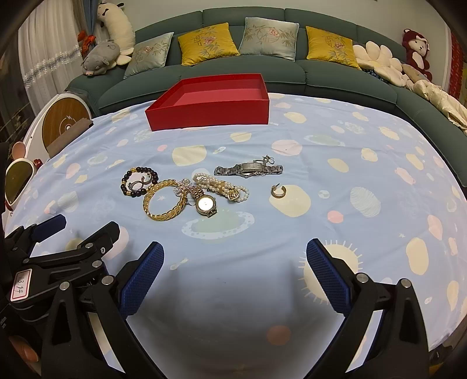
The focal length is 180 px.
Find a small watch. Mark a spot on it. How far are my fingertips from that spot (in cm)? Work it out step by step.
Where the fingertips would meet: at (235, 238), depth ≈ 12.9 cm
Small watch: at (205, 203), depth ≈ 19.2 cm
Forward = object depth − fingertip depth = 19.2 − 12.9 = 6.3 cm
Right of the fingertips ≈ -3.2 cm
Down from the fingertips ≈ -2.1 cm
Distance = √(forward² + right² + down²) = √(6.3² + (-3.2)² + (-2.1)²) = 7.4 cm
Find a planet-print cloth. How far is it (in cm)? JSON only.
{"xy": [235, 301], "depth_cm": 12.7}
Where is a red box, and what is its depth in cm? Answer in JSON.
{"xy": [205, 104], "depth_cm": 28.5}
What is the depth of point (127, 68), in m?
1.053
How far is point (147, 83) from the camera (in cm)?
87.1
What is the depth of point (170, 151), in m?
0.263
